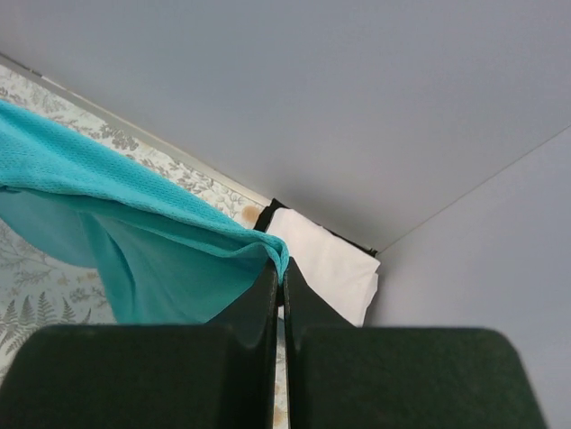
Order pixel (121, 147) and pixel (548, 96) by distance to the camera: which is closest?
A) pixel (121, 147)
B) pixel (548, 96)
B)
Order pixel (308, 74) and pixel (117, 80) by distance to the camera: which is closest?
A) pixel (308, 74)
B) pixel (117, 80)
A)
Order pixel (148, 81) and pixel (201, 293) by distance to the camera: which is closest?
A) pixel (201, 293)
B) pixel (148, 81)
A)
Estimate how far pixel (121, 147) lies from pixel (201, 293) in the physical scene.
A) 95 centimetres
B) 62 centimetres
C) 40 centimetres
B)
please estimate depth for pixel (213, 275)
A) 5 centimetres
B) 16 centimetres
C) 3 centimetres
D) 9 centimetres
B)
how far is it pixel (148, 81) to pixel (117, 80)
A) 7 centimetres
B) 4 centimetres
A)
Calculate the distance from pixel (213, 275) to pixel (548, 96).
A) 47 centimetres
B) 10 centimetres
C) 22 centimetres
A)
